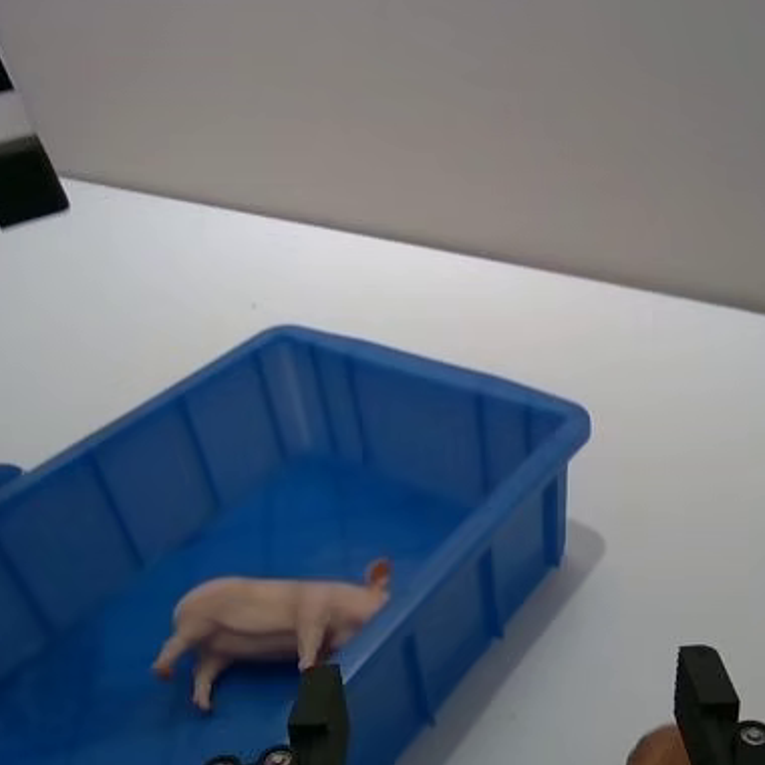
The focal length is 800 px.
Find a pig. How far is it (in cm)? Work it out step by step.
Position in the image: (234, 617)
Opposite edges: (153, 670), (389, 567)
Size in the image = sqrt((389 - 153)**2 + (670 - 567)**2) = 257 px
True size ~ 10.5 cm
Distance = focal length * true size / size in the image = 800 * 10.5 / 257 = 32.7 cm
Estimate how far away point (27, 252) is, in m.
0.687
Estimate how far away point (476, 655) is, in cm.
31.0
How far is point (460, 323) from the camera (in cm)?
54.1
